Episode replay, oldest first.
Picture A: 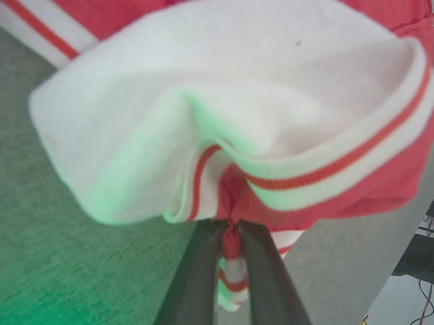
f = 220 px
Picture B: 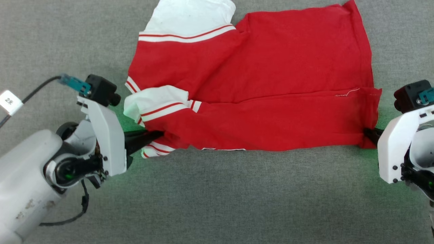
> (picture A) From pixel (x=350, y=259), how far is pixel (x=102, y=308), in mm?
Approx. 160 millimetres
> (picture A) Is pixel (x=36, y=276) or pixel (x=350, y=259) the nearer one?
Pixel (x=36, y=276)
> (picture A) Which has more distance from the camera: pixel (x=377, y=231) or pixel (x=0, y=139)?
Pixel (x=377, y=231)
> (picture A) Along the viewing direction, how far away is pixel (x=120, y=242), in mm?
Approx. 83 millimetres
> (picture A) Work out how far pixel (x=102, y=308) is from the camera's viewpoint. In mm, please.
Approx. 81 millimetres
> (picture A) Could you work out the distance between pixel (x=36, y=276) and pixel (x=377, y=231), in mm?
Approx. 218 millimetres
